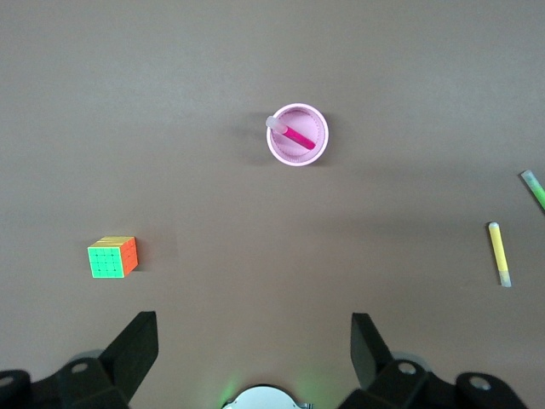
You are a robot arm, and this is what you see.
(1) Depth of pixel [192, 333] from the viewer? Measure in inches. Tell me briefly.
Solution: In this image, the depth of pixel [192, 333] is roughly 27 inches.
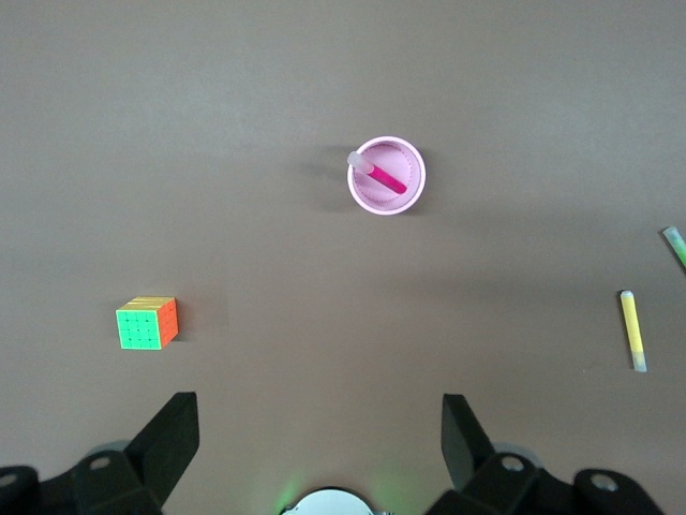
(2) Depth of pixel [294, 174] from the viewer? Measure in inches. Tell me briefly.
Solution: In this image, the depth of pixel [294, 174] is roughly 23 inches.
